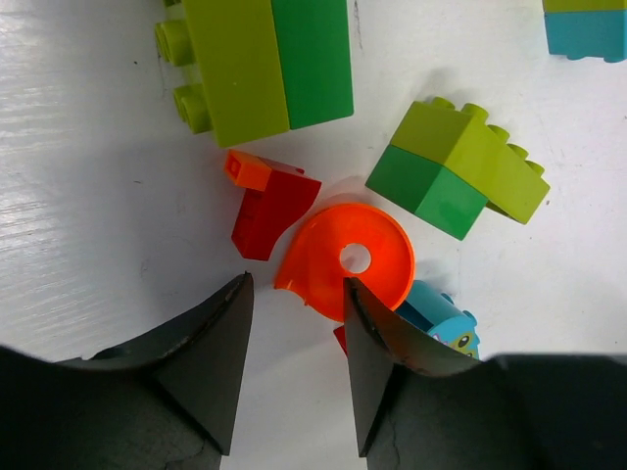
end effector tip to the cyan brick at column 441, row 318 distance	71 millimeters
